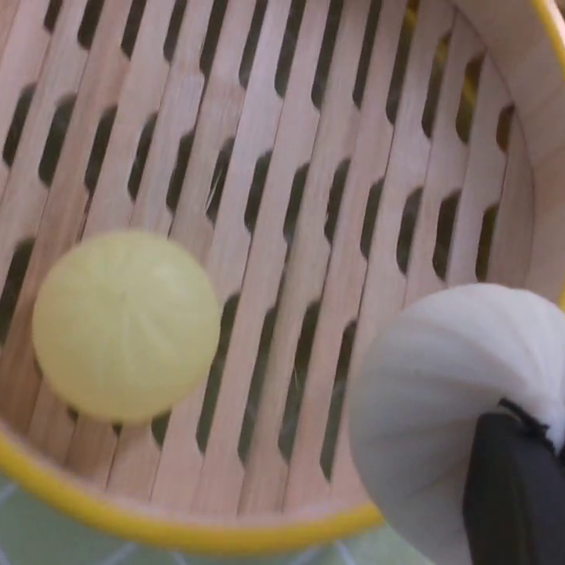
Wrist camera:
To separate the held bun at pixel 452,377 from the yellow bun at pixel 125,326 by inserting the gripper between them, on which side of the yellow bun at pixel 125,326 does it enter in the image, right or left?
Options: right | left
right
If the robot clears objects from right to left in the image, which does it pick first, the held bun at pixel 452,377 or the yellow bun at pixel 125,326?
Options: the held bun | the yellow bun
the held bun
